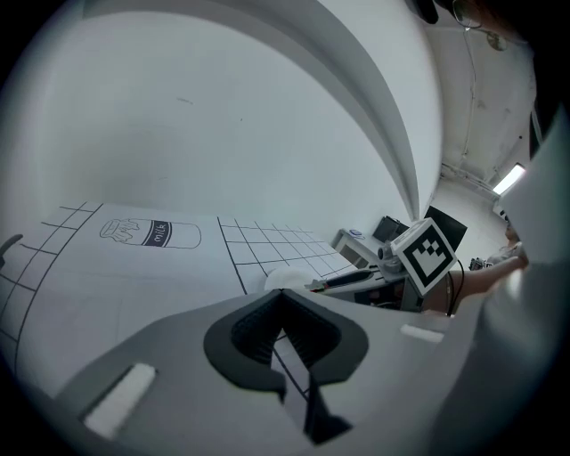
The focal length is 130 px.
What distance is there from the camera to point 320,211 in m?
0.71

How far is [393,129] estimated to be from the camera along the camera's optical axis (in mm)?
572

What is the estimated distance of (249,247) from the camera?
11.70 inches

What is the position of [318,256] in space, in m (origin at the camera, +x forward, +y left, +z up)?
(0.391, -0.102, -0.089)

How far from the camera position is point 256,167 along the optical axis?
437 mm

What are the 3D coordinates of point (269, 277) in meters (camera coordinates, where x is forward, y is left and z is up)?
(0.222, 0.026, -0.088)

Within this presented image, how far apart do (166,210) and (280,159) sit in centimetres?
43.2

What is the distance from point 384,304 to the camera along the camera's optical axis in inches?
5.32

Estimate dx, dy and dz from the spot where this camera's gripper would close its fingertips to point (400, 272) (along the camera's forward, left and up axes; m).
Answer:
(0.025, -0.139, -0.006)

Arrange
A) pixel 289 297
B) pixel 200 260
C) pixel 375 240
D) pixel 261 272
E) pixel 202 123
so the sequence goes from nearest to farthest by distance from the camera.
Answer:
pixel 289 297 < pixel 200 260 < pixel 261 272 < pixel 202 123 < pixel 375 240

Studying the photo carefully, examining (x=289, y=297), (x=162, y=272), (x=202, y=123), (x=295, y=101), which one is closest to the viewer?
(x=289, y=297)

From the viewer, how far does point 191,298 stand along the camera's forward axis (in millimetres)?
139

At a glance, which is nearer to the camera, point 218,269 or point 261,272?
point 218,269

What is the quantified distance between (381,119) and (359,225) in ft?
2.60

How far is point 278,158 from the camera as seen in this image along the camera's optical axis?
1.488 feet

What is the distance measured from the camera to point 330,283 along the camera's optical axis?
0.22 m

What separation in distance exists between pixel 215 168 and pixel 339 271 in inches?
19.09

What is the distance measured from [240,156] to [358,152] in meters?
0.62

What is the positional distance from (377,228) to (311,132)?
1315 millimetres

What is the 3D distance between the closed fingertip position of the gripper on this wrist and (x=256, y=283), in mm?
121

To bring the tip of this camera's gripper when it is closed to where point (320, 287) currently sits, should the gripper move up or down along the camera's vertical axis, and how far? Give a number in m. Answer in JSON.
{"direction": "down", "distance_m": 0.042}

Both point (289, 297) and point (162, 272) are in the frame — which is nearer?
point (289, 297)

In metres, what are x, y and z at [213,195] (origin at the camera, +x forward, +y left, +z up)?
(0.413, 0.237, 0.104)

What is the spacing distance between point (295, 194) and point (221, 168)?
0.31 metres

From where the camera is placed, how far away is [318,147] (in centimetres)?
50.3

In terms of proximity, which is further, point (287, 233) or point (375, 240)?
point (375, 240)

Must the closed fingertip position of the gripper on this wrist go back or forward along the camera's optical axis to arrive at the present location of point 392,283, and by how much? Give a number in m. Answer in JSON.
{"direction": "forward", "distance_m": 0.022}
